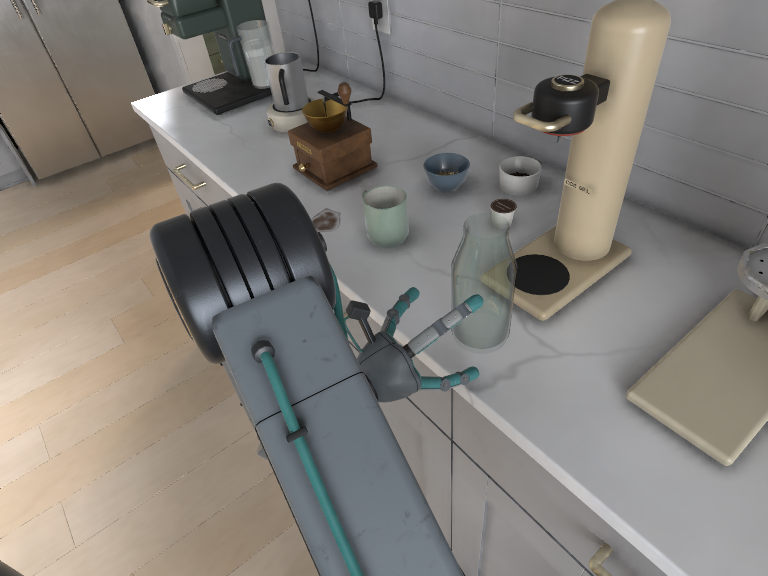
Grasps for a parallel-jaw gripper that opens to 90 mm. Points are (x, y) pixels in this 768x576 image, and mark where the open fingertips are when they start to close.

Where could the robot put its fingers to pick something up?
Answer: [[363, 221], [410, 215]]

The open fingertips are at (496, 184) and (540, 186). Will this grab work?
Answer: Yes

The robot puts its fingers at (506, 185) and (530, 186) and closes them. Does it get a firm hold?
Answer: No

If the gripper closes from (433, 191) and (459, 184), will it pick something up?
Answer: No

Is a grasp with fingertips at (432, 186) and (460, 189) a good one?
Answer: No

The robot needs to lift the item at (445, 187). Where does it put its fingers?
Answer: [[429, 189], [471, 182]]

